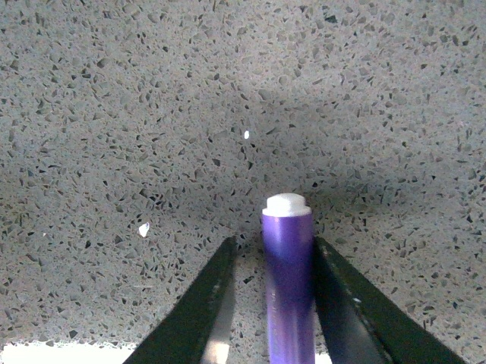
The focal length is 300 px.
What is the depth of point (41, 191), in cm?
10.8
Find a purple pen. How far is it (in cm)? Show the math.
Position in the image: (287, 218)
Opposite edges: (265, 279), (309, 278)
Apparent size = sqrt((309 - 265)^2 + (279 - 278)^2) = 44 px
Actual size: about 1.4 cm
Distance from the camera = focal length * actual size / apparent size = 300 * 1.4 / 44 = 9.5 cm
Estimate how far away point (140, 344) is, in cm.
5.8
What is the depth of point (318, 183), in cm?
10.5
